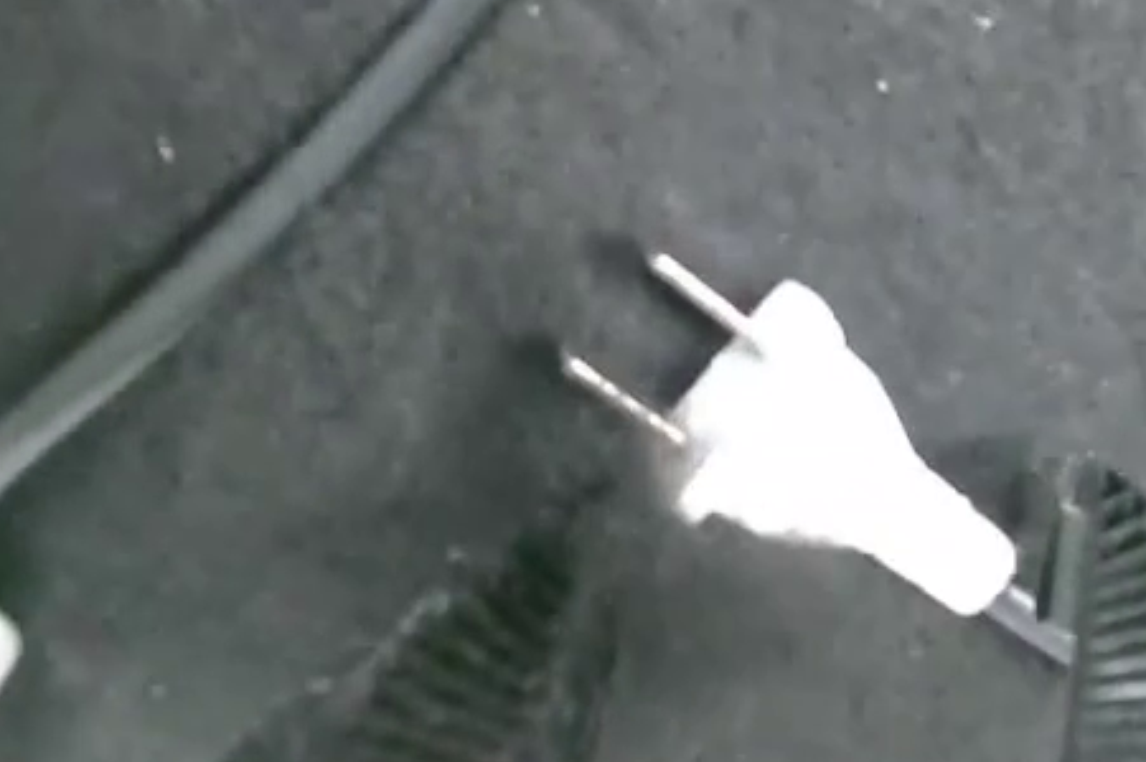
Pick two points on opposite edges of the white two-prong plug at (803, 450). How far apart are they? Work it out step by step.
True size ~ 2.2 cm
Edges: (720, 518), (882, 387)
Size in the image = sqrt((882 - 720)**2 + (518 - 387)**2) = 208 px
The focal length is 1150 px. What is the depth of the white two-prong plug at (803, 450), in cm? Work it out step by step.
Distance = focal length * true size / size in the image = 1150 * 2.2 / 208 = 12.2 cm
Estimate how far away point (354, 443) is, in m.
0.115
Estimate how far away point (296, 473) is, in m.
0.115
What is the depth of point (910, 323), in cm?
11.9
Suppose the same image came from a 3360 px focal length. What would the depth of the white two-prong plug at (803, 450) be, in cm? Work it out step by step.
Distance = focal length * true size / size in the image = 3360 * 2.2 / 208 = 35.5 cm
